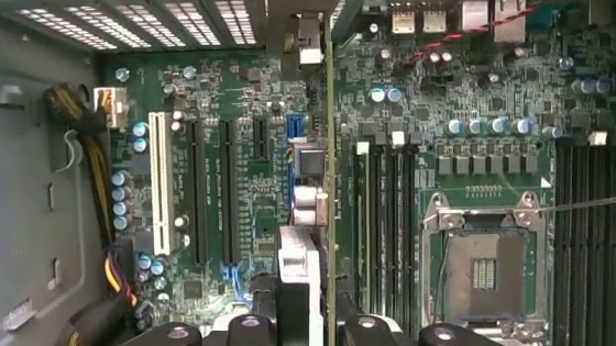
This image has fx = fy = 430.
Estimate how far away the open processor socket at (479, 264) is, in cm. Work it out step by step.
Real size ≈ 7.6 cm
Edge pixels: (421, 264), (545, 264)
Size in the image = 545 - 421 = 124 px
Distance = focal length * real size / size in the image = 430 * 7.6 / 124 = 26.4 cm
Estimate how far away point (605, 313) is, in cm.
26.4
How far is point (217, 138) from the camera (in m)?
0.267
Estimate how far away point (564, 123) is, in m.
0.260
